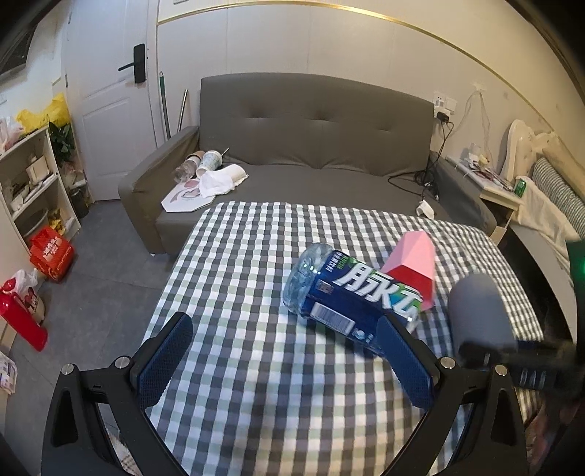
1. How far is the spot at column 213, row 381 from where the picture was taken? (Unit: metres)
About 0.162 m.
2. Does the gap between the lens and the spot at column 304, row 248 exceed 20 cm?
yes
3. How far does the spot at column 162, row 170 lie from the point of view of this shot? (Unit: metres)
Close to 0.747 m.
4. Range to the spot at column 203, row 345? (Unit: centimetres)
18.7 cm.
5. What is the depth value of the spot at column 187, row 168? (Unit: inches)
Roughly 33.5 in from the viewpoint.
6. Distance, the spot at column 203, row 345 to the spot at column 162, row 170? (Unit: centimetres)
Best guess: 79.5 cm.
